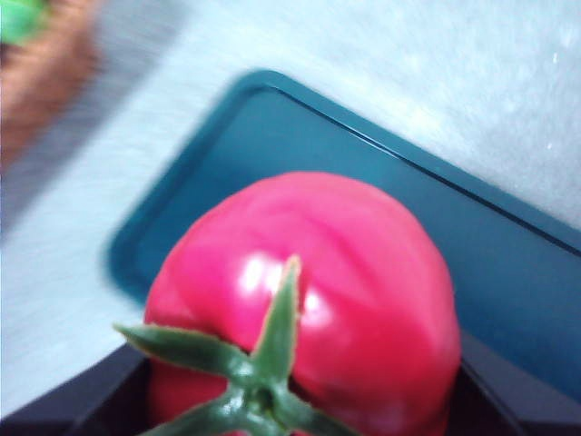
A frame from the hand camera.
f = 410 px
the tomato at column 309, row 301 to the dark tray at column 508, row 291 straight line (inches): 7.2
3D dist the surface at column 232, row 18 to the surface at column 207, row 384 (inches): 10.5
the tomato at column 309, row 301 depth value (inches): 2.7
depth of the surface at column 207, row 384 (inches): 2.9
the dark tray at column 508, row 291 range from camera (inches): 8.4
